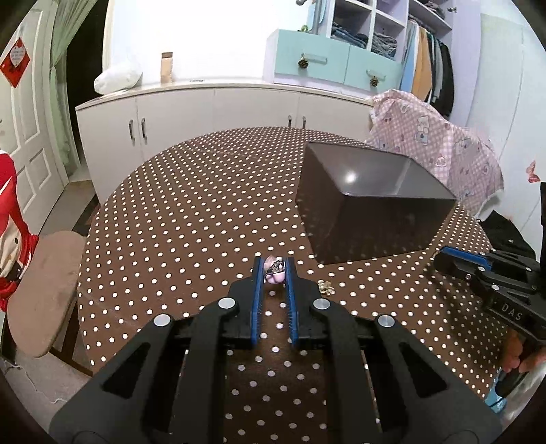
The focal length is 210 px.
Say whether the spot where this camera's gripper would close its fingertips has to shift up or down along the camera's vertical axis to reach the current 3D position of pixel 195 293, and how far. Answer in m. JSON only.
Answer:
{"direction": "down", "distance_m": 0.022}

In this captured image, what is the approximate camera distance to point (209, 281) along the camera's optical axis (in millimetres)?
140

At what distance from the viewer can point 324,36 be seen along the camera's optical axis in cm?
76.2

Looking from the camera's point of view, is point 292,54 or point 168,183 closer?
point 168,183

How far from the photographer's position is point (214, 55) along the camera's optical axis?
1006mm

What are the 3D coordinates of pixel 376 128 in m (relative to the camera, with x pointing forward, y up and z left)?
(0.954, 0.430, -0.533)

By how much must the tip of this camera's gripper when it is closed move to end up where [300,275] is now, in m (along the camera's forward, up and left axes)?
(0.024, -0.014, -0.020)

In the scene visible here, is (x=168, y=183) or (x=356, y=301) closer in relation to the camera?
(x=356, y=301)

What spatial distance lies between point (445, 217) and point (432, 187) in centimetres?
3.9

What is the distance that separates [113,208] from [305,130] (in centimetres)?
41.3

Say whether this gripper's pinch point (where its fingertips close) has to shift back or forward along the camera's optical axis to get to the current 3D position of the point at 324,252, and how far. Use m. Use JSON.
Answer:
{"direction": "forward", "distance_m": 0.027}

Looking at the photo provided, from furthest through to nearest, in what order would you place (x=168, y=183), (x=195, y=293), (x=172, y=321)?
(x=168, y=183)
(x=195, y=293)
(x=172, y=321)

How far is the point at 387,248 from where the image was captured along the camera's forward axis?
6.60 inches

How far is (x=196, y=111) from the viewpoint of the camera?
2.667 feet

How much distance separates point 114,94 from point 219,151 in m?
1.04

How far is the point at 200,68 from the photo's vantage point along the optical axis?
41.09 inches

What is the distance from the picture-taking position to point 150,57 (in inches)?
35.63

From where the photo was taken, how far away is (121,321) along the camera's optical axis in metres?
0.10

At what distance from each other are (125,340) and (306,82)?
1113 millimetres

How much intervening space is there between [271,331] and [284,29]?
1.08m

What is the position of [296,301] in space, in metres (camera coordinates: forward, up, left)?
(0.081, -0.037, -0.009)

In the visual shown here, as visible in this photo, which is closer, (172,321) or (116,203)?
(172,321)

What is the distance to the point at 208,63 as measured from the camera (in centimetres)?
103.3

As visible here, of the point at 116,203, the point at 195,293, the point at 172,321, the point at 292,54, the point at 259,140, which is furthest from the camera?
the point at 292,54

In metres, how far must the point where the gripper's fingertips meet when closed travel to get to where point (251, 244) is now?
0.05

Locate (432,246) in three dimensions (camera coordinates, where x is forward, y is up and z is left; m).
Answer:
(0.191, -0.041, -0.184)

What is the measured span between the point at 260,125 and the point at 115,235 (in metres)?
0.86
